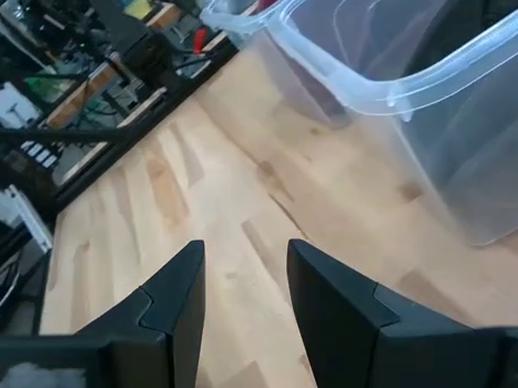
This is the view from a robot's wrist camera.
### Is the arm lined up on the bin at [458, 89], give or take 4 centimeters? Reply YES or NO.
NO

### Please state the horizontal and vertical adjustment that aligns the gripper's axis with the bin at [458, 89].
7.4 centimeters right, 4.7 centimeters up

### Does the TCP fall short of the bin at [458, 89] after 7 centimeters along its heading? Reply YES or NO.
NO

